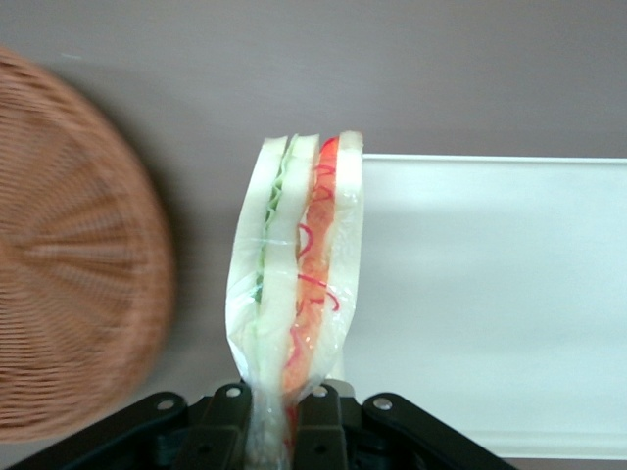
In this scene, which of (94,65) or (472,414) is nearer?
(94,65)

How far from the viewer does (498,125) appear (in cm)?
28.4

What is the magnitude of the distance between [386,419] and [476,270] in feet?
0.777

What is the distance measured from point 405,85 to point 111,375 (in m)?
0.312

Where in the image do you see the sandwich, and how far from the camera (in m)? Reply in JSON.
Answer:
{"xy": [293, 295], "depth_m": 0.127}

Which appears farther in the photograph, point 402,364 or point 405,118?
point 402,364

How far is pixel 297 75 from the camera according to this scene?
278mm

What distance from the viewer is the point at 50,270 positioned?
30.1 centimetres

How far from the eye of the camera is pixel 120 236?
292 mm

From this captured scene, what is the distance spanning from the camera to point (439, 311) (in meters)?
0.318

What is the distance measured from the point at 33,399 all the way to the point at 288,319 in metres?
0.307

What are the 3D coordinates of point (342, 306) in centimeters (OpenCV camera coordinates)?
(0.9, 2.2, 12.7)

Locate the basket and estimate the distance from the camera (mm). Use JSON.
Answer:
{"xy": [72, 264], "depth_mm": 299}

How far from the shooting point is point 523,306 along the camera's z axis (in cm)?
31.6

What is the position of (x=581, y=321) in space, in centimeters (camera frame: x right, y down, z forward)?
(22.3, 6.9, 31.8)

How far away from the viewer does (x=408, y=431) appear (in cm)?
9.7

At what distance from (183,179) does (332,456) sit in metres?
0.255

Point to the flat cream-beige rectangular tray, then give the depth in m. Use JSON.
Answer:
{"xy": [489, 295], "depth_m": 0.314}

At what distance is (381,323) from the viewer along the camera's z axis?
0.321m
